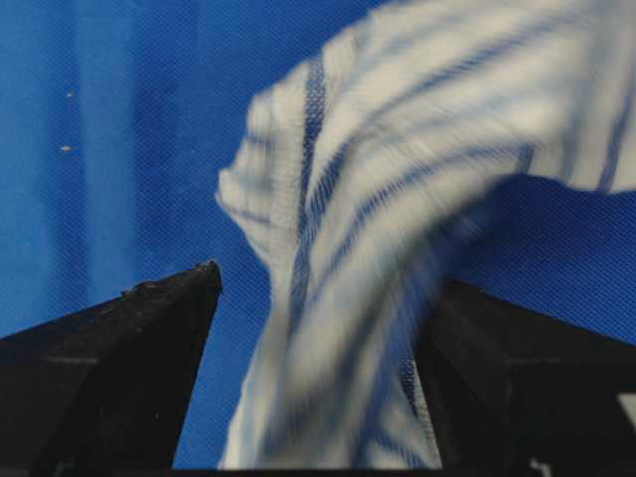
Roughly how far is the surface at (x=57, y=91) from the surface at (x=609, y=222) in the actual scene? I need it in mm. Just about 196 millimetres.
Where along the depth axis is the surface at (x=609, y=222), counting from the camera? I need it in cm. Approximately 21.3 centimetres.
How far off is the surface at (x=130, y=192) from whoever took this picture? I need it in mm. Its depth is about 227 millimetres.
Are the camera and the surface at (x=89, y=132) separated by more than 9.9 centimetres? yes
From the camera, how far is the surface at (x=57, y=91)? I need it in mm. About 231 millimetres.
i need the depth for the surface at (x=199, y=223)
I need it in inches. Its depth is about 8.9 inches.
